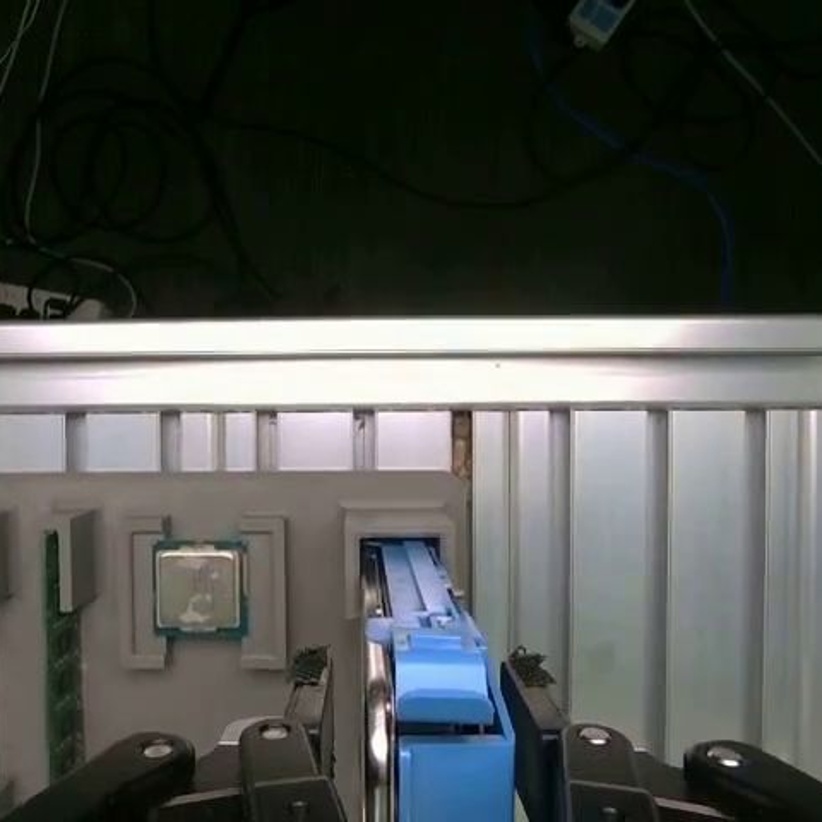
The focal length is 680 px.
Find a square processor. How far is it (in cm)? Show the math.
Location: (201, 600)
Edges: (200, 542), (200, 634)
Size in the image = 634 − 542 = 92 px
True size ≈ 3.6 cm
Depth = focal length × true size / size in the image = 680 × 3.6 / 92 = 26.6 cm
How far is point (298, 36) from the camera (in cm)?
108.6
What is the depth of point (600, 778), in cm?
9.3
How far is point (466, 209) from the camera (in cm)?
109.3
